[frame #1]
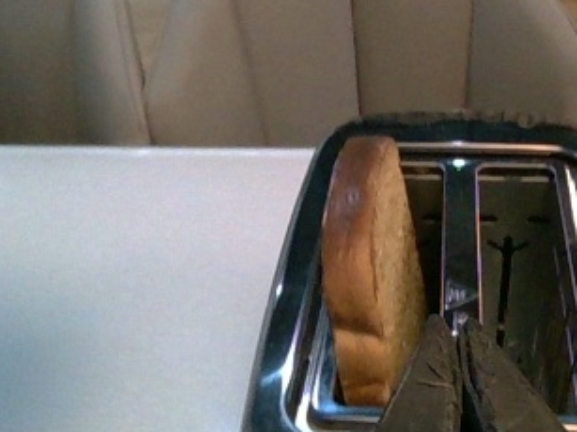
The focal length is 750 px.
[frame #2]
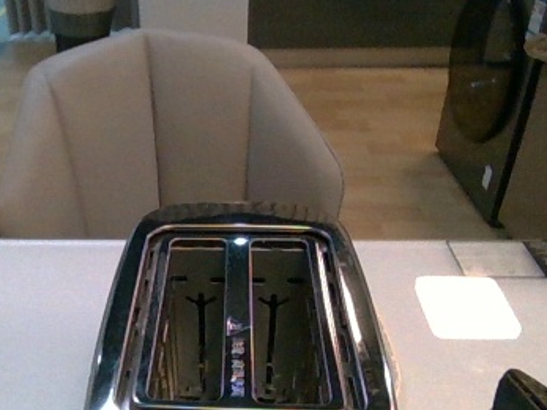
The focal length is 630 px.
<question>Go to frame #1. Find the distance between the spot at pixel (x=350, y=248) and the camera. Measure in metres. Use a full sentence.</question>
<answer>From where the picture was taken, the spot at pixel (x=350, y=248) is about 0.263 m away.</answer>
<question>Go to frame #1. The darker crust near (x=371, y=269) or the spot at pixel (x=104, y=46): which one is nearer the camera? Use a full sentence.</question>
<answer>Weighing the darker crust near (x=371, y=269) against the spot at pixel (x=104, y=46) for camera distance, the nearer is the darker crust near (x=371, y=269).</answer>
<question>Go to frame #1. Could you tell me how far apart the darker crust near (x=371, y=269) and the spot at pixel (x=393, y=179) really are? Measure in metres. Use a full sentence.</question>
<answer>In the real scene, the darker crust near (x=371, y=269) and the spot at pixel (x=393, y=179) are separated by 0.068 m, point to point.</answer>
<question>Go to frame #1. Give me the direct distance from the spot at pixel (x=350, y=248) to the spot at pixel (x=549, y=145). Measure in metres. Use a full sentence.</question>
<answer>The real-world distance between the spot at pixel (x=350, y=248) and the spot at pixel (x=549, y=145) is approximately 0.151 m.</answer>
